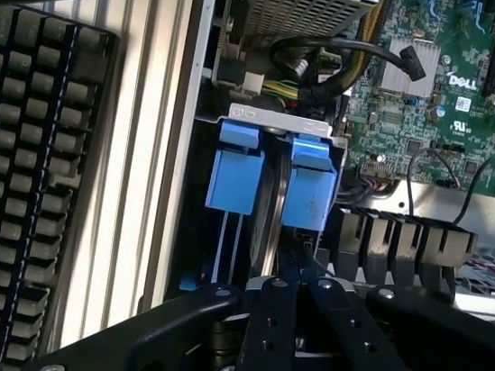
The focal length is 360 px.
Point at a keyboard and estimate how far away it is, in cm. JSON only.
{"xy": [46, 65], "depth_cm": 25.4}
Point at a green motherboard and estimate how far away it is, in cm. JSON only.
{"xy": [392, 123], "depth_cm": 30.5}
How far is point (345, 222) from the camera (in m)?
0.232
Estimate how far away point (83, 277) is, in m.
0.318
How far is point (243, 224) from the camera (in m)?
0.198
